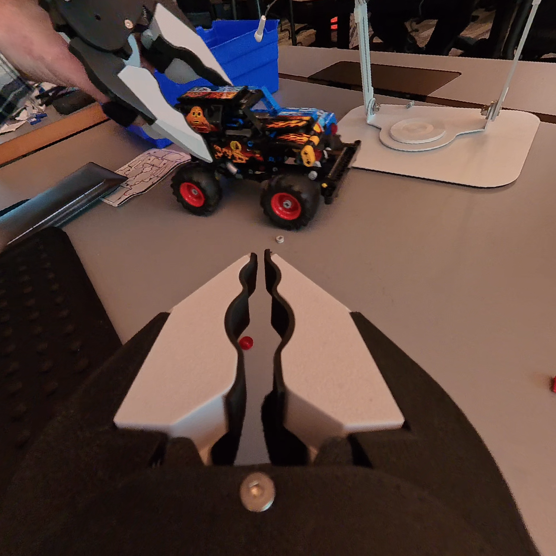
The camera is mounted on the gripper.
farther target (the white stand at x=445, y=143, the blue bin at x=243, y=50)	The blue bin
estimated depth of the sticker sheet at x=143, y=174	44.5 centimetres
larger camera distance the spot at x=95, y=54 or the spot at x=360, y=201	The spot at x=360, y=201
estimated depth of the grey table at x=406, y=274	25.0 centimetres
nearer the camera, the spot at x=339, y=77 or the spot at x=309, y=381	The spot at x=309, y=381
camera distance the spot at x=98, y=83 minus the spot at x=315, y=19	-205.4 centimetres
